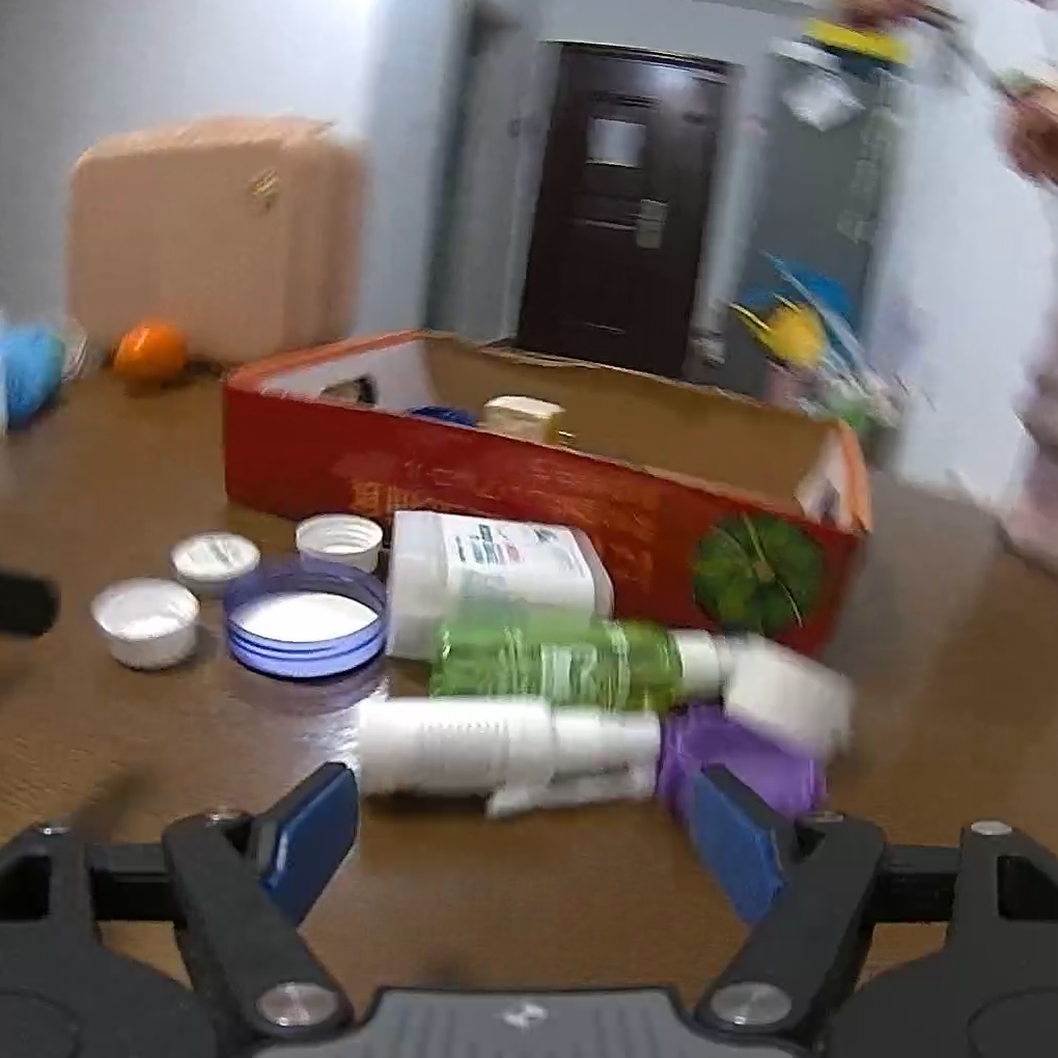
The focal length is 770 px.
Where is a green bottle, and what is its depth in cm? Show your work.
Position in the image: (546, 655)
Endpoints: (434, 647), (725, 673)
Size in the image = √((725 − 434)² + (673 − 647)²) = 292 px
True size ≈ 10.5 cm
Distance = focal length × true size / size in the image = 770 × 10.5 / 292 = 27.7 cm
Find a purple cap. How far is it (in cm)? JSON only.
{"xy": [701, 734], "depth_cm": 24.0}
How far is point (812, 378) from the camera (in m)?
2.13
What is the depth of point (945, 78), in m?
1.65
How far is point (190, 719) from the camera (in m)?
0.24
